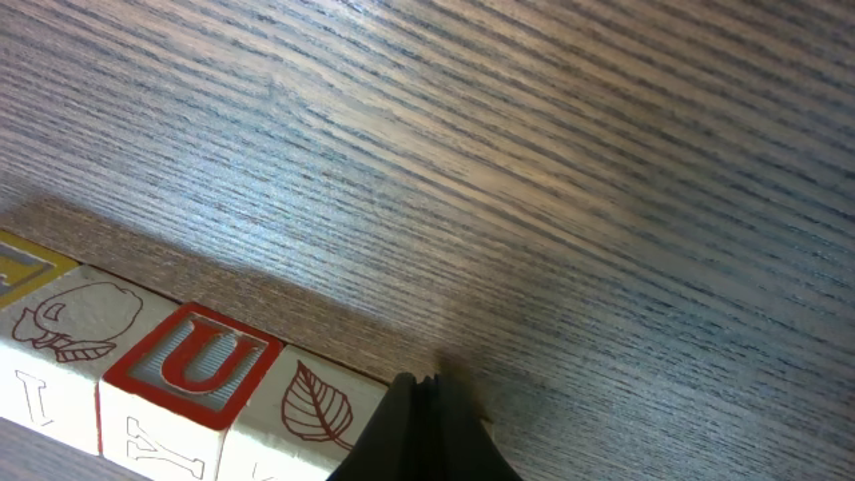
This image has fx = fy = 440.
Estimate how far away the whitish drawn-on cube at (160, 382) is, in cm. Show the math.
True size ≈ 2.9 cm
Edge pixels: (119, 361), (234, 420)
Size in the image = √((234 - 119)² + (420 - 361)²) = 129 px
Distance from the camera = focal length × true size / size in the image = 440 × 2.9 / 129 = 9.9 cm
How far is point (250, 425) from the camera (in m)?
0.094
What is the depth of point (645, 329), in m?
0.095
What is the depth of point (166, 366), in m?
0.098
